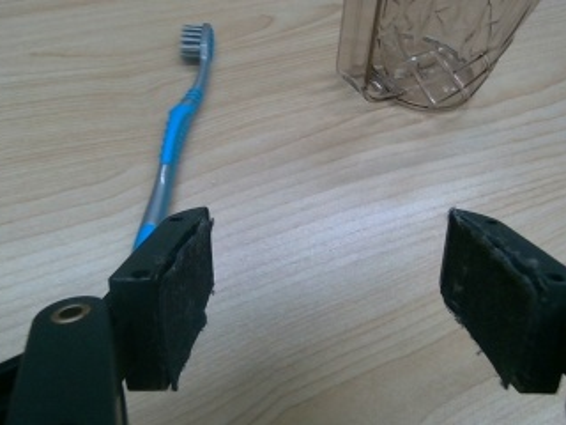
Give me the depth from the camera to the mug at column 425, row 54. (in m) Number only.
0.182

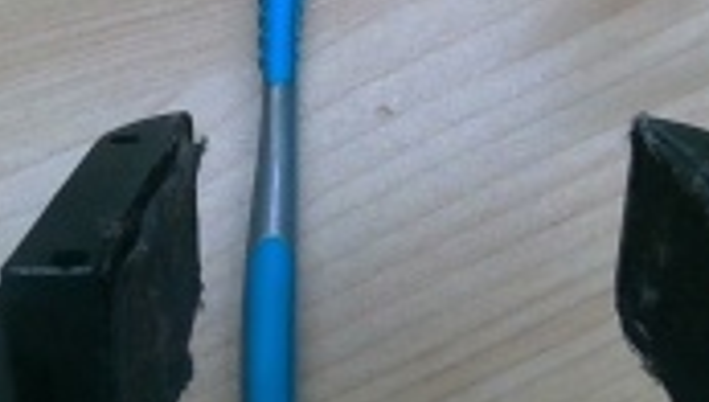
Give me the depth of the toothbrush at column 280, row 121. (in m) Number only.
0.167

